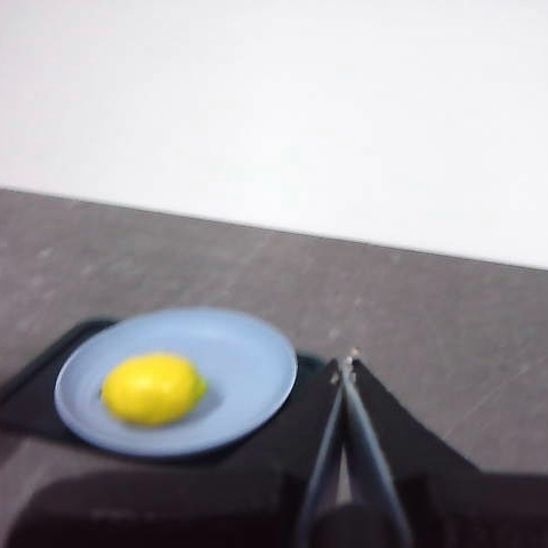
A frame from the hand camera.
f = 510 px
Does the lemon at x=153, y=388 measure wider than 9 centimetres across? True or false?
false
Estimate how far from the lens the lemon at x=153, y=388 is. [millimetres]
about 403 millimetres
